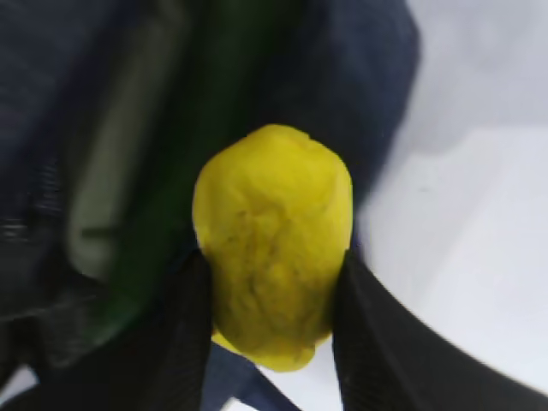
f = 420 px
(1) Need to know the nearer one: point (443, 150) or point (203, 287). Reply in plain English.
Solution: Point (443, 150) and point (203, 287) differ in depth, and the closer of them is point (203, 287).
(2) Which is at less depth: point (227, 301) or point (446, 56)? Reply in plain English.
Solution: Point (227, 301) and point (446, 56) differ in depth, and the closer of them is point (227, 301).
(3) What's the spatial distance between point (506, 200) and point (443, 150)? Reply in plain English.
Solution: The Euclidean distance from point (506, 200) to point (443, 150) measures 3.4 cm.
